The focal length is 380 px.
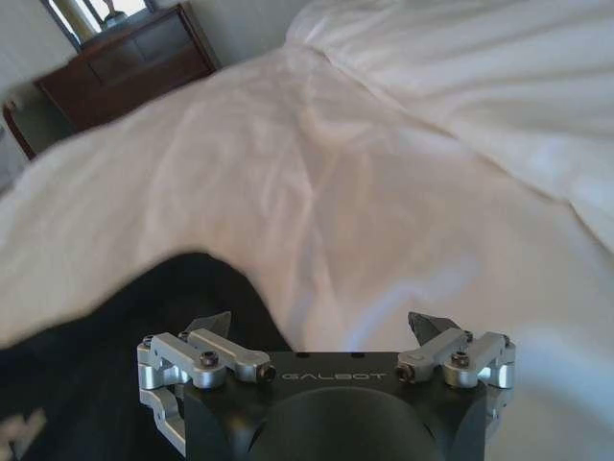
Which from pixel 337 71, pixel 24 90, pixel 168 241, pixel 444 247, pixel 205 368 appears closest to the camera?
pixel 205 368

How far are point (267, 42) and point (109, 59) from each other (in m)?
1.203

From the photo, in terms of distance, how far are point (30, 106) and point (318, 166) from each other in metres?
2.877

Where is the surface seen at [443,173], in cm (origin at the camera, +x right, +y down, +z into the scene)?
(12.9, -5.4, 34.3)

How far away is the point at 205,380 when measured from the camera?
117mm

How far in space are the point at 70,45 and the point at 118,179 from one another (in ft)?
9.356

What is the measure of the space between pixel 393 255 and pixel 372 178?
0.118 m

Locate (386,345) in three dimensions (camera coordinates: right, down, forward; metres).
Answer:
(0.053, 0.072, 0.239)

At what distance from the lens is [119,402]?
27.2cm

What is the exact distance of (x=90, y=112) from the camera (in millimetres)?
2691

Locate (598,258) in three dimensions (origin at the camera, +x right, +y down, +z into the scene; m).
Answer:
(0.163, 0.014, 0.206)

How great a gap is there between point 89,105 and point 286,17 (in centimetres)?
163.4

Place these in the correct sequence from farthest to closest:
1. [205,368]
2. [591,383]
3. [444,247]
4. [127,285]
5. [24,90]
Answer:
[24,90] > [127,285] > [444,247] > [591,383] > [205,368]

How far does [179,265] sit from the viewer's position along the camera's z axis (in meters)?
0.367

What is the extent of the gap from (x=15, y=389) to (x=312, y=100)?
548 millimetres

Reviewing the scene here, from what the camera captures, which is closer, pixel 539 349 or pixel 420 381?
pixel 420 381

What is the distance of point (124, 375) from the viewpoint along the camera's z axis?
0.293 meters

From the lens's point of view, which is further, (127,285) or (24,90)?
(24,90)

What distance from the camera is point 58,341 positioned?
349 mm

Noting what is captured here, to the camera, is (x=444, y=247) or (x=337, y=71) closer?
(x=444, y=247)

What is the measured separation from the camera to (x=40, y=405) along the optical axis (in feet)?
1.059

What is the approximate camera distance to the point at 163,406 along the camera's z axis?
14.5 centimetres

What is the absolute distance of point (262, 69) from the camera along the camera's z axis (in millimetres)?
1034
